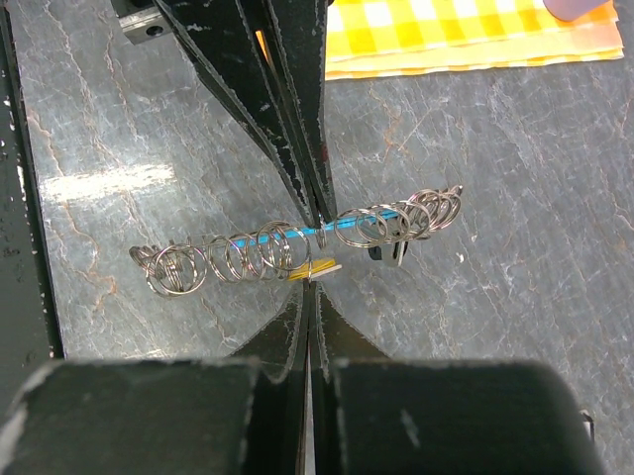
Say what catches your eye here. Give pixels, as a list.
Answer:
- small yellow key (309, 267)
- keyring (260, 240)

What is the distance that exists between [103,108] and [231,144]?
0.10 meters

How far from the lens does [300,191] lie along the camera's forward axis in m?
0.13

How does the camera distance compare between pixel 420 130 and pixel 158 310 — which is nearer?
pixel 158 310

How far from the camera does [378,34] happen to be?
0.37m

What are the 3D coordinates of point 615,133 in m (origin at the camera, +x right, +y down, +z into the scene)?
(0.353, -0.124, 0.450)

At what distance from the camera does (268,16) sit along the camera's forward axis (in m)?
0.10

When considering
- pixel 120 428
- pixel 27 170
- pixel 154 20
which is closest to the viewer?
pixel 120 428

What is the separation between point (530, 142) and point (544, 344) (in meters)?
0.21

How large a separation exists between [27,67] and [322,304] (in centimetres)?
32.1

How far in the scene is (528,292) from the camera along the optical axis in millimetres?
397

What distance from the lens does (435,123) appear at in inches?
15.16

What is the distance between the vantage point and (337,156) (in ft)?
1.16

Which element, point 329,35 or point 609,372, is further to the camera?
point 609,372

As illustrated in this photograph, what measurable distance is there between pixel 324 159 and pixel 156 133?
0.24m

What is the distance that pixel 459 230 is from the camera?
382 millimetres

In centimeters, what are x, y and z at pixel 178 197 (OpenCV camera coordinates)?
(-11.1, -3.3, 31.5)

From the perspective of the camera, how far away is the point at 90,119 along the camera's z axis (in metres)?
0.30
